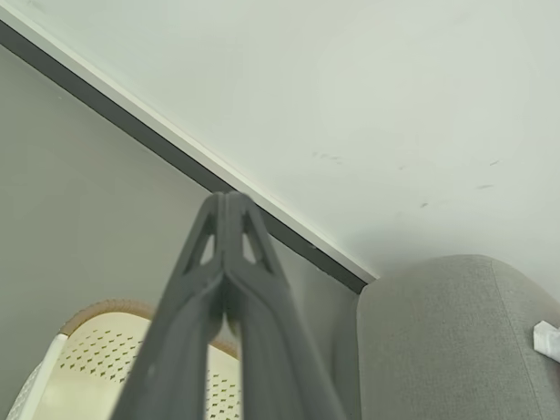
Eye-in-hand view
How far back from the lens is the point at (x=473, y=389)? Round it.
54 cm

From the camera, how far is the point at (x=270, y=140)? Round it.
70 cm

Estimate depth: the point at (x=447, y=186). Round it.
74 cm

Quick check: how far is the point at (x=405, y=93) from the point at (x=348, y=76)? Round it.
9 cm

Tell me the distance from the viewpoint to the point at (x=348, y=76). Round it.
62 cm

